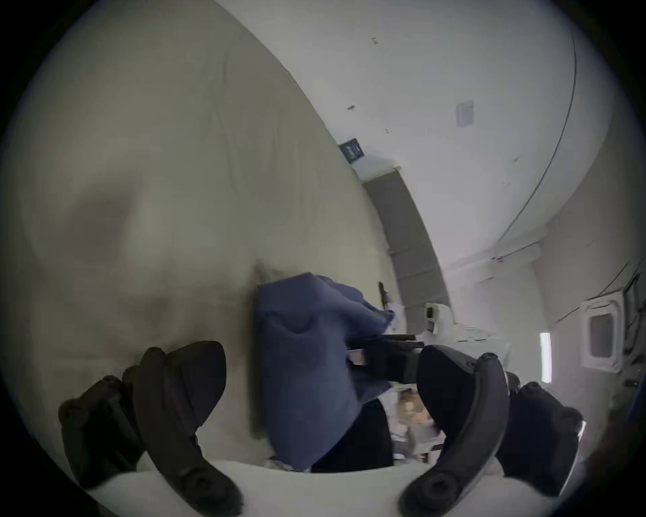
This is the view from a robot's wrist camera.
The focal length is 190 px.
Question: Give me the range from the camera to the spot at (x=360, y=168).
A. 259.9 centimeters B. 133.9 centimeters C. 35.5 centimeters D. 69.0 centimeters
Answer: B. 133.9 centimeters

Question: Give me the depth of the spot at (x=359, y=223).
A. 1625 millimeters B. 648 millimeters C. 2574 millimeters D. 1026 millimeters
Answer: B. 648 millimeters

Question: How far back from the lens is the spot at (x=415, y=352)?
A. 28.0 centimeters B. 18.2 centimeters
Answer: B. 18.2 centimeters

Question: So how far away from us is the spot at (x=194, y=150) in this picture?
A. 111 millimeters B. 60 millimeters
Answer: A. 111 millimeters

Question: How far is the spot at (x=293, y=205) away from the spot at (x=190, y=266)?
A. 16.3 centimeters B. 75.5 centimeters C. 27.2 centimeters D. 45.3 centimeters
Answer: A. 16.3 centimeters

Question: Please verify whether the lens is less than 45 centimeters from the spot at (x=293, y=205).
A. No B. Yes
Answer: B. Yes

